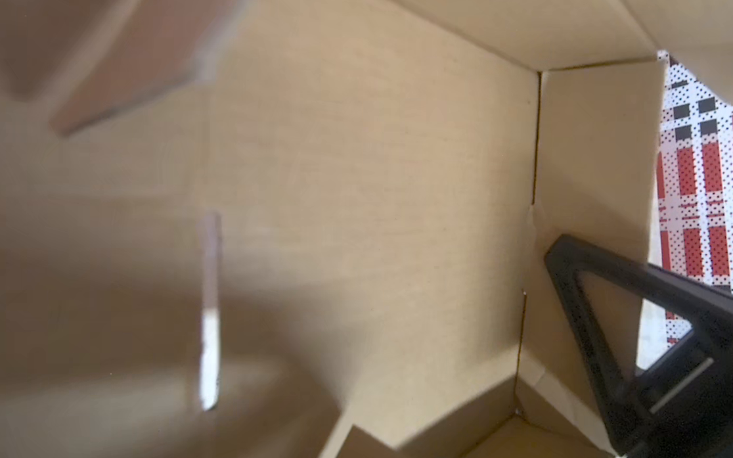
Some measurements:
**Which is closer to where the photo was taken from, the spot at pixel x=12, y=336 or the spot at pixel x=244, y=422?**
The spot at pixel x=12, y=336

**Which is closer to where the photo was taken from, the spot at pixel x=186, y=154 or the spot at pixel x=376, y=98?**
The spot at pixel x=186, y=154

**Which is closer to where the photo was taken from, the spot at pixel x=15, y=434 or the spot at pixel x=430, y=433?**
The spot at pixel x=15, y=434

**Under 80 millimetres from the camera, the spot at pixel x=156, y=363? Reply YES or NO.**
NO

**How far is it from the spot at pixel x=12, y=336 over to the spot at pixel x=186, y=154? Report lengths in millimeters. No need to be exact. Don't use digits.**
Forty millimetres

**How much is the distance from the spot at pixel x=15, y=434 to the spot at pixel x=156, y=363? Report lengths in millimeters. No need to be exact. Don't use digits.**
Twenty-three millimetres

